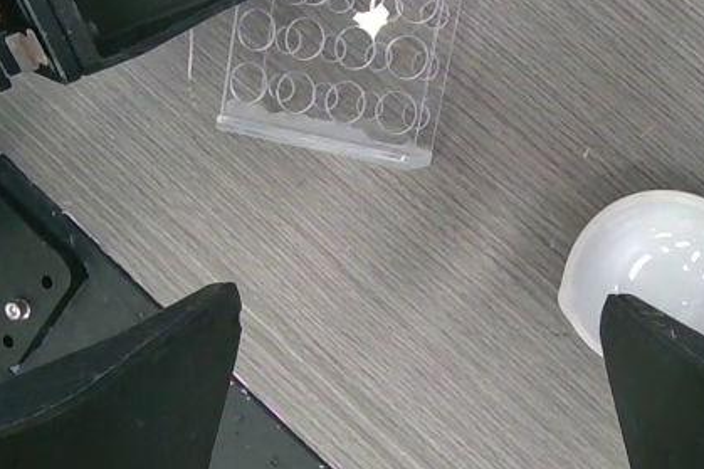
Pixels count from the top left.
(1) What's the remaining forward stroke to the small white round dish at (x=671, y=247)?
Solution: I'd say 5.9cm.
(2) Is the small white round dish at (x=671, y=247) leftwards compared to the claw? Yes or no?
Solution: no
